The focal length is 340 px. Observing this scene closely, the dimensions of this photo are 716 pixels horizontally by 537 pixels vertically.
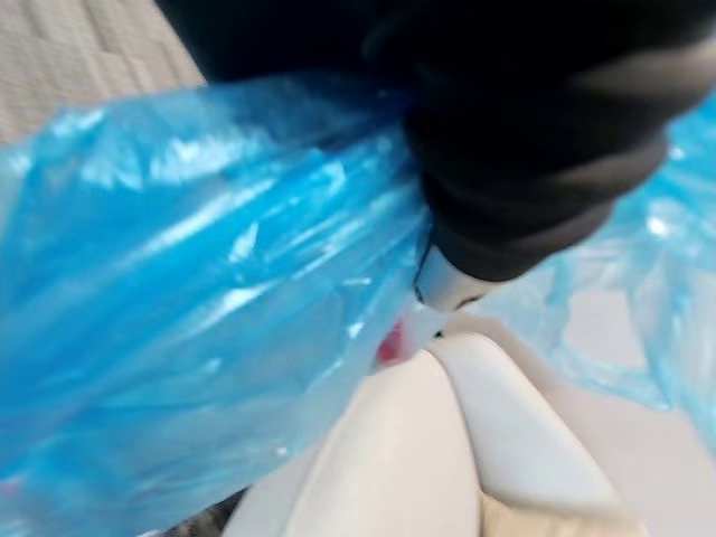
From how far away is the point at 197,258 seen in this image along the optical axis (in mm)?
62

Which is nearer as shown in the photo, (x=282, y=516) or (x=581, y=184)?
(x=581, y=184)

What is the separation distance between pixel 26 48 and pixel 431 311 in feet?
2.985

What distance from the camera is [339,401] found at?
100mm

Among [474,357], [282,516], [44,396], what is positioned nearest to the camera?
[44,396]

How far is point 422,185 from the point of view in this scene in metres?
0.070

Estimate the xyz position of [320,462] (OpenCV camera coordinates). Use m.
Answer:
(-0.070, 0.273, 0.499)

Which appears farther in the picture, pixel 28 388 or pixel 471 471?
pixel 471 471

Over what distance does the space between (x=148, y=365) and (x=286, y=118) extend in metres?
0.055

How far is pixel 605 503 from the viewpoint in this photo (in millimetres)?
807

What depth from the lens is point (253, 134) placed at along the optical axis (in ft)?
0.200

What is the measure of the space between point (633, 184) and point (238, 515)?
0.589 meters

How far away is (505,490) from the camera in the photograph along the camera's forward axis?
32.28 inches

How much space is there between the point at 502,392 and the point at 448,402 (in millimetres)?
134

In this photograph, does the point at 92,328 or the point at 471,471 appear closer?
the point at 92,328

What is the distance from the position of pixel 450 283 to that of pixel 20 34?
0.933 m

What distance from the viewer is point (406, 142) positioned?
0.064 m

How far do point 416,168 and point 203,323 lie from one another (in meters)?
0.053

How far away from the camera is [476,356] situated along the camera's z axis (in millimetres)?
834

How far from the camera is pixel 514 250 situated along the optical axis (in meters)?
0.067

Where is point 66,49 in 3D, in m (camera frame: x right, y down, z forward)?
(-0.594, -0.450, 0.653)

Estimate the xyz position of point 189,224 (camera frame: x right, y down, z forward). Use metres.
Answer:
(-0.032, -0.010, 0.060)

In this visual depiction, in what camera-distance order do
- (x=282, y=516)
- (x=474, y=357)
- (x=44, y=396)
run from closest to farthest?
1. (x=44, y=396)
2. (x=282, y=516)
3. (x=474, y=357)
